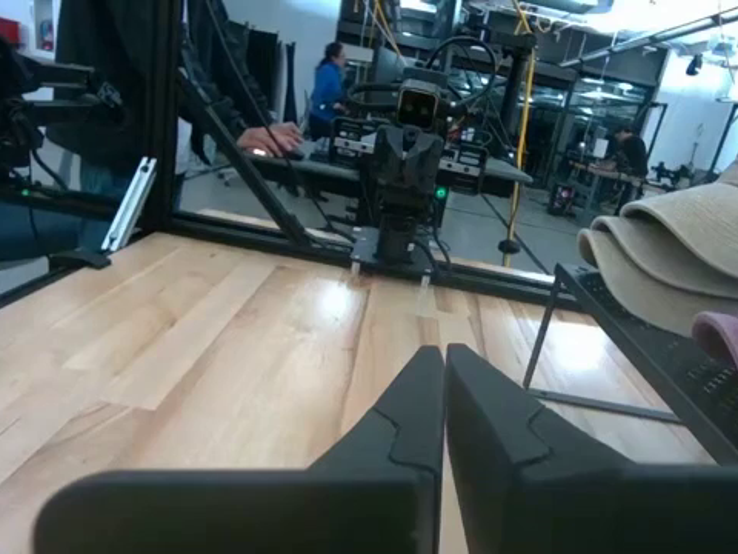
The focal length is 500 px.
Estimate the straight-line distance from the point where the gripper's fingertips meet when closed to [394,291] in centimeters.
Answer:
60.2

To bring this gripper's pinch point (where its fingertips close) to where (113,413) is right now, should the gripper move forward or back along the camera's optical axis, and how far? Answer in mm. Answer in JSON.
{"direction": "forward", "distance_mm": 266}

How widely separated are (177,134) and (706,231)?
2.249ft

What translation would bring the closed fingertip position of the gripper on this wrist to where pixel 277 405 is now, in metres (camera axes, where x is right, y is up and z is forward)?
(-0.092, -0.087, 0.306)

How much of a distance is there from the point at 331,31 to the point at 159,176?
14.177 feet

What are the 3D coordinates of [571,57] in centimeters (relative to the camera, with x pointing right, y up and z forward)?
(203.0, 219.4, 483.8)

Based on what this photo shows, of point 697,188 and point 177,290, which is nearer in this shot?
point 697,188

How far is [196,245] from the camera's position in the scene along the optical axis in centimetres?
74.4

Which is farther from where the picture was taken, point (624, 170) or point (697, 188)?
point (624, 170)

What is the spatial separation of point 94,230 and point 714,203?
788mm

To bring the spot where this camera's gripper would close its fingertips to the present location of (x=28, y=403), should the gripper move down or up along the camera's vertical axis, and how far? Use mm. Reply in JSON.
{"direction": "down", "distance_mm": 72}

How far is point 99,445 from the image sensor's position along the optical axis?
13.48 inches

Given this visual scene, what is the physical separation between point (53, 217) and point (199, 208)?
0.214m

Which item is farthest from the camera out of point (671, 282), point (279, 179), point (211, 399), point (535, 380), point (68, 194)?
point (279, 179)

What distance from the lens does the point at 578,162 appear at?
493.0 centimetres

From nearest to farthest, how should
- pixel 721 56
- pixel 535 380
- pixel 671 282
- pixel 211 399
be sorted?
pixel 671 282
pixel 211 399
pixel 535 380
pixel 721 56

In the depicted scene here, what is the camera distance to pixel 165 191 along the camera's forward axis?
760mm

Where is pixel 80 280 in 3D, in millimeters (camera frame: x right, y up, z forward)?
(-320, -4, 574)

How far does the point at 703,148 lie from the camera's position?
4647 millimetres

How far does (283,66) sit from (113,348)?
4.800 m

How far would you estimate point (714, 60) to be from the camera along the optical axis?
447.1 cm

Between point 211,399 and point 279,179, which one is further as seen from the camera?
point 279,179

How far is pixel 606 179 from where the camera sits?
4842 mm

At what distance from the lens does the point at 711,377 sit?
0.910 feet

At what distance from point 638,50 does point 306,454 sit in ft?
18.211

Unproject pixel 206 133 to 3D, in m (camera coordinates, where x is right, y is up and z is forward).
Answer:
(-0.239, 0.213, 0.756)

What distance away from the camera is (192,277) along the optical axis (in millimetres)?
629
